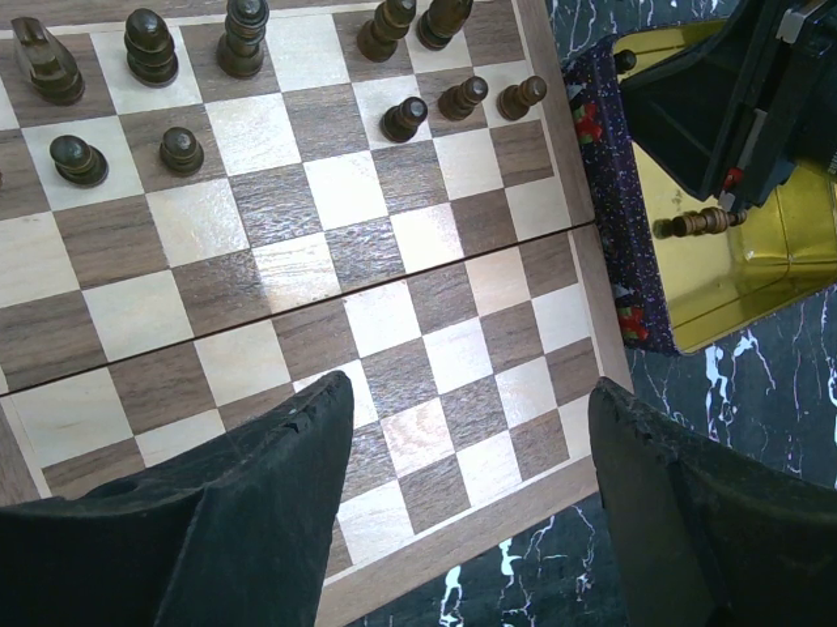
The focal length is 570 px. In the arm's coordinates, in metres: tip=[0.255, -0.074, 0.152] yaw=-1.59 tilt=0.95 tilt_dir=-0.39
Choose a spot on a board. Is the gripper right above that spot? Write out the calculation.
Board: at (162, 294)
Going straight down, the gripper lands at: (356, 354)
Gap right in the picture: about -0.076 m
Gap up in the picture: about 0.027 m
Picture right, in the arm's axes = (cos(yaw), sin(yaw)) = (cos(-1.59), sin(-1.59)) = (-0.019, -1.000)
Picture up, in the arm's axes = (-sin(yaw), cos(yaw)) = (1.000, -0.019)
Move = gap right * picture right + gap up * picture up = -0.076 * (-0.019, -1.000) + 0.027 * (1.000, -0.019) = (0.028, 0.075) m
Goal = tip + move = (0.255, -0.074) + (0.028, 0.075) = (0.283, 0.001) m
Length of the move = sqrt(0.028^2 + 0.075^2) = 0.080 m
Lined up (within 0.02 m)? 0.080 >= 0.02, so no
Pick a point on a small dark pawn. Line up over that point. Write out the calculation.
Small dark pawn: at (81, 162)
Going straight down, the gripper lands at: (356, 354)
Gap right in the picture: about -0.098 m
Gap up in the picture: about 0.069 m
Picture right, in the arm's axes = (cos(yaw), sin(yaw)) = (cos(-1.59), sin(-1.59)) = (-0.019, -1.000)
Picture up, in the arm's axes = (-sin(yaw), cos(yaw)) = (1.000, -0.019)
Move = gap right * picture right + gap up * picture up = -0.098 * (-0.019, -1.000) + 0.069 * (1.000, -0.019) = (0.071, 0.097) m
Goal = tip + move = (0.255, -0.074) + (0.071, 0.097) = (0.326, 0.023) m
Length of the move = sqrt(0.071^2 + 0.097^2) = 0.120 m
Lined up before moving (within 0.02 m)? 0.120 >= 0.02, so no
